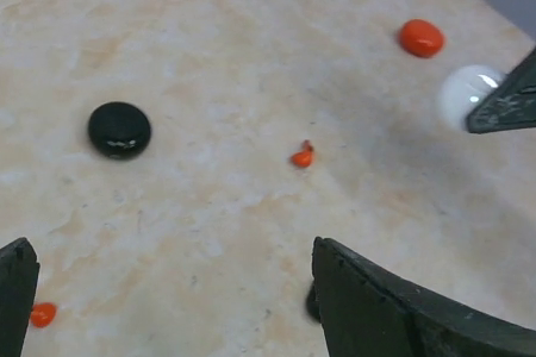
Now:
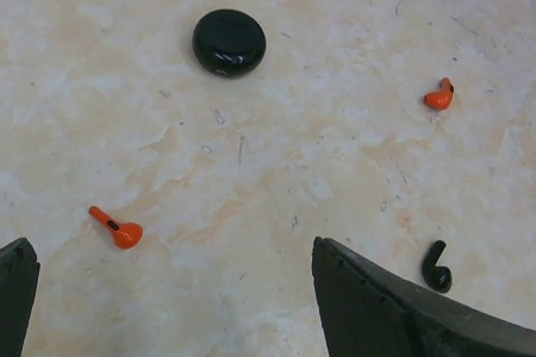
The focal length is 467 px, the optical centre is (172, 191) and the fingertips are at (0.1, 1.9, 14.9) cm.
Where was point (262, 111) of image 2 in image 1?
[155, 186]
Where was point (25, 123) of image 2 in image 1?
out of view
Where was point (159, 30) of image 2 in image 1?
[57, 124]
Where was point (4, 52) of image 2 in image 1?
out of view
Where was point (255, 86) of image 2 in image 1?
[147, 165]
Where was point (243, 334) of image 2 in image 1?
out of view
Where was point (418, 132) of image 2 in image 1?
[291, 188]
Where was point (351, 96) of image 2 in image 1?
[231, 164]
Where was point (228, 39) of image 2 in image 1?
[118, 128]
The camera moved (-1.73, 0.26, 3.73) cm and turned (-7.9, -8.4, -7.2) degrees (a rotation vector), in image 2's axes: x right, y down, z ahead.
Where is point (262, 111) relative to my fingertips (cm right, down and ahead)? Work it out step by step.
In image 1: (155, 186)
Lens distortion: small
With the camera's turn undone = (155, 186) rotated by (7.9, 8.4, 7.2) degrees = (229, 123)
Parallax in x = 229 - 262 = -33 px
Pixels from centre = 229 - 172 = 57 px
Depth = (focal length * move right - pixels from centre * move ahead) / parallax = (467 * (-1.73) - 57 * 3.73) / (-33) = (-807.91 - 212.61) / (-33) = -1020.52 / (-33) = 30.9 cm
Right of the camera = (x - centre x) * depth / focal length = (262 - 172) * 30.9 / 467 = 6.0 cm
Down from the camera = (y - centre y) * depth / focal length = (111 - 191) * 30.9 / 467 = -5.3 cm
From the fingertips = (right, down, depth) - fingertips = (6.0, -5.3, 30.9) - (0.1, 1.9, 14.9) = (5.9, -7.2, 16.0) cm
Is that point where the fingertips would close? no
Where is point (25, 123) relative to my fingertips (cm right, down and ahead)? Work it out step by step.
In image 1: out of view, so can't triangulate
Depth by eye: about 27.7 cm
Right of the camera = (x - centre x) * depth / focal length = (25 - 172) * 27.7 / 467 = -8.7 cm
Down from the camera = (y - centre y) * depth / focal length = (123 - 191) * 27.7 / 467 = -4.0 cm
From the fingertips = (right, down, depth) - fingertips = (-8.7, -4.0, 27.7) - (0.1, 1.9, 14.9) = (-8.8, -5.9, 12.8) cm
Is that point where the fingertips would close? no
